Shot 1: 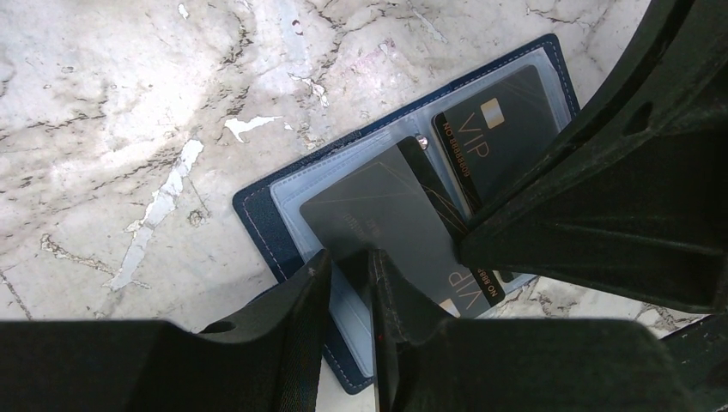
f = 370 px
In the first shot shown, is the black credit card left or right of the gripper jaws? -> Right.
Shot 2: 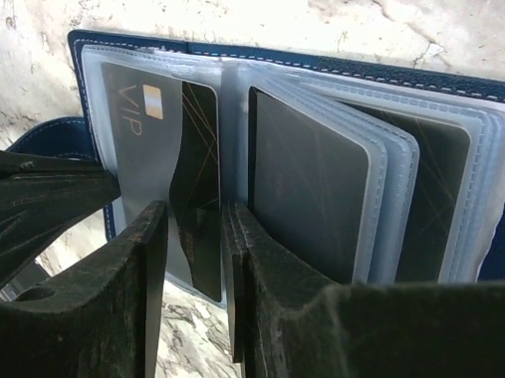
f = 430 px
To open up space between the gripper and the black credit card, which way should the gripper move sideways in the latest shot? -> Right.
